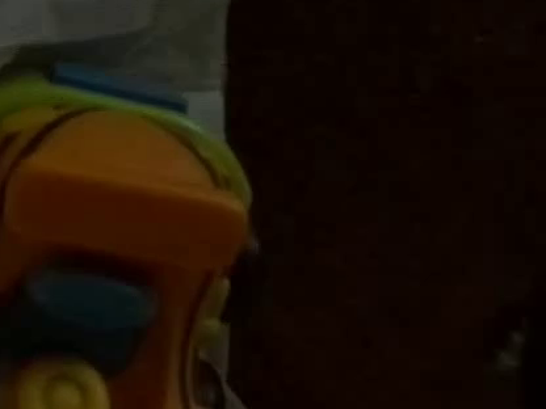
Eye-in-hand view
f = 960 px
Question: Kindly provide the distance between the toy located at [117, 173] and the spot at pixel [528, 230]. Give it in metres. Just the number.
Answer: 0.142

Question: If you measured straight from the spot at pixel [344, 380] to the spot at pixel [101, 243] with a ruler, what would you get? Give it in metres. Just the number.
Answer: 0.125

Question: camera to the toy located at [117, 173] distance pls
Give it in metres. Just the number.
Answer: 0.181

Question: Tell me which of the spot at pixel [28, 386] and the spot at pixel [260, 266] is more distant from the lens.
Answer: spot at pixel [260, 266]

Question: Taking 0.11 meters as the threshold, is the spot at pixel [42, 278] beyond it from the camera?
Answer: Yes

Question: What's the depth to the spot at pixel [344, 380]? Give it in metres. Just the number.
Answer: 0.289

Question: Tell me the distance from the viewpoint to the spot at pixel [101, 243]. Give it in metres. Just the number.
Answer: 0.184

